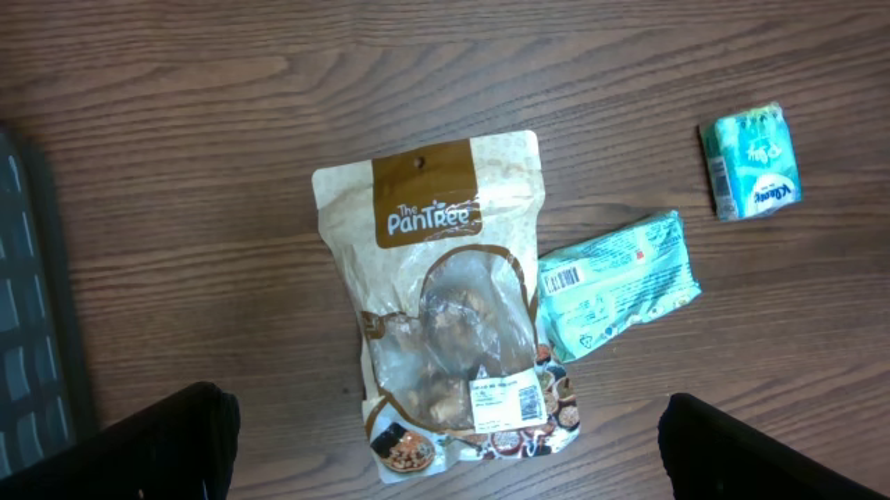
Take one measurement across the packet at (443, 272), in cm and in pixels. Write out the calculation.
Real size ~ 21.5 cm
Opposite edges: (421, 147), (478, 458)
Size in pixels = sqrt((478 - 421)**2 + (458 - 147)**2) = 316 px
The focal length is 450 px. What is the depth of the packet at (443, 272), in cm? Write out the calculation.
Depth = focal length * real size / size in pixels = 450 * 21.5 / 316 = 30.6 cm
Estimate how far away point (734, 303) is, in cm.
35.7
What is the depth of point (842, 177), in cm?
35.9
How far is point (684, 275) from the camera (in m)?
0.31
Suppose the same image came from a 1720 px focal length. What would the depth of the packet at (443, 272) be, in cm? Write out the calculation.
Depth = focal length * real size / size in pixels = 1720 * 21.5 / 316 = 117.0 cm
